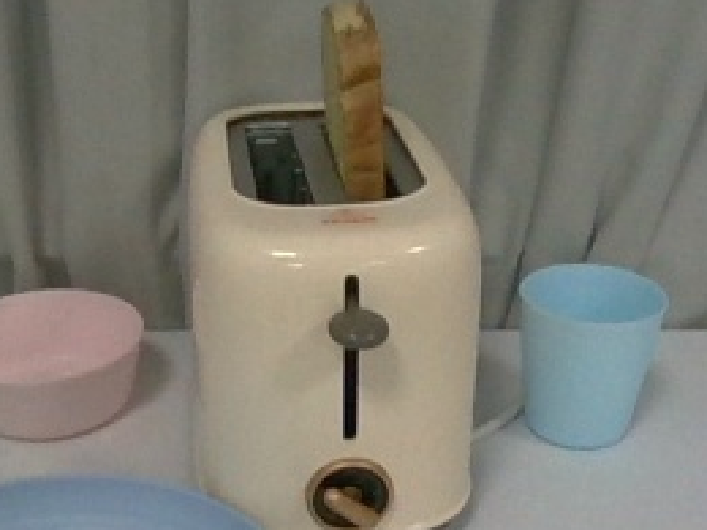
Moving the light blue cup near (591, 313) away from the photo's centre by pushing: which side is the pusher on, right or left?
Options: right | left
left

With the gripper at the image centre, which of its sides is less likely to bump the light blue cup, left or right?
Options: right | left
left

